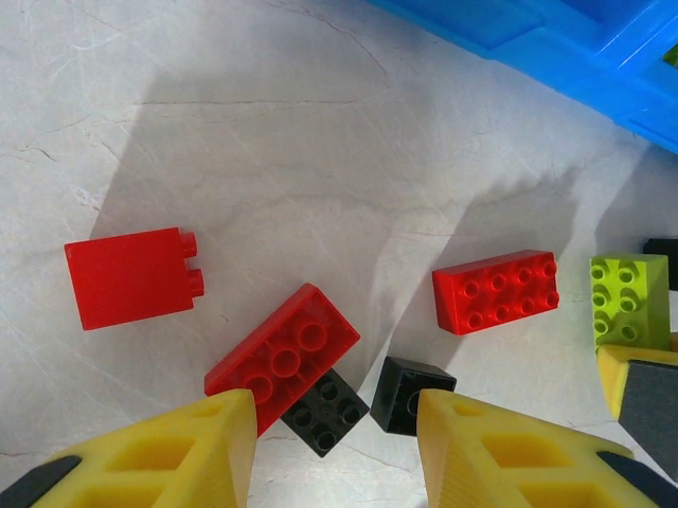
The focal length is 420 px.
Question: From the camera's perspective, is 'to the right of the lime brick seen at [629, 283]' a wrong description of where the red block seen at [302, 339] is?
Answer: Yes

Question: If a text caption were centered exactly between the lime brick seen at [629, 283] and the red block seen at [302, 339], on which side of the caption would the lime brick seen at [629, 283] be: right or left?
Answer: Right

